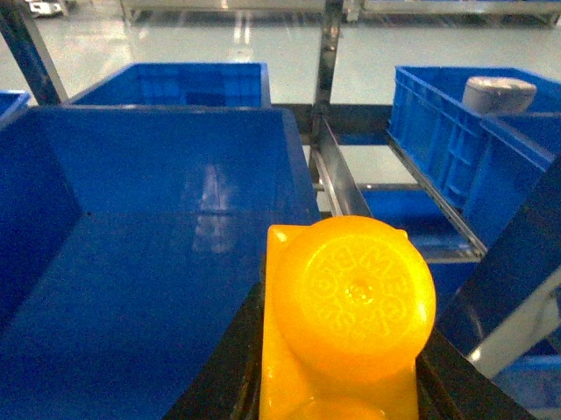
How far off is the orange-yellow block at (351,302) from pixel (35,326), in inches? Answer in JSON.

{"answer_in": 17.8}

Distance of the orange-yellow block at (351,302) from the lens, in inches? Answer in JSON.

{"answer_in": 2.5}

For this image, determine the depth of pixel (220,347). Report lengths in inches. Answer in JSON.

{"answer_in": 2.6}

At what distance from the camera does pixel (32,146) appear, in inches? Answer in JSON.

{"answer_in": 17.9}

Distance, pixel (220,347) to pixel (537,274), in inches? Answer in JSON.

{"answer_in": 6.8}

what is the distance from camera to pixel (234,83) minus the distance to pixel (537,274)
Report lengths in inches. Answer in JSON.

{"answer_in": 27.7}

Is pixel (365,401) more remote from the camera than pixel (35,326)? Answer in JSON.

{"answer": false}

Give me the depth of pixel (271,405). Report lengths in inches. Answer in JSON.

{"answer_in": 2.7}

